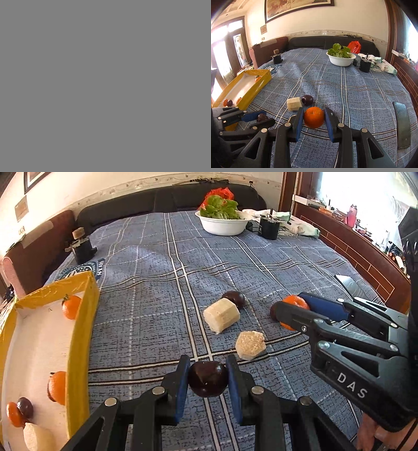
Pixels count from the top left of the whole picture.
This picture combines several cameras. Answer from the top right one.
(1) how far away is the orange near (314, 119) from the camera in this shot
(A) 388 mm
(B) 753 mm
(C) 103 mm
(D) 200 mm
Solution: C
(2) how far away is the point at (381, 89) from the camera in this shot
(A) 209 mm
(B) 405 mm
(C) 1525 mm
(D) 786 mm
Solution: A
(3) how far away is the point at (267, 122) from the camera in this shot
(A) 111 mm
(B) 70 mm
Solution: A
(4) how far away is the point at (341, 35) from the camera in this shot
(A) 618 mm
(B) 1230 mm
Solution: B
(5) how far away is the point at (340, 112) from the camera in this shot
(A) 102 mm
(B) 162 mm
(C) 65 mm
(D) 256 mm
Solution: B
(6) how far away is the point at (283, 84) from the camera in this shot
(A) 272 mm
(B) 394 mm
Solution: A
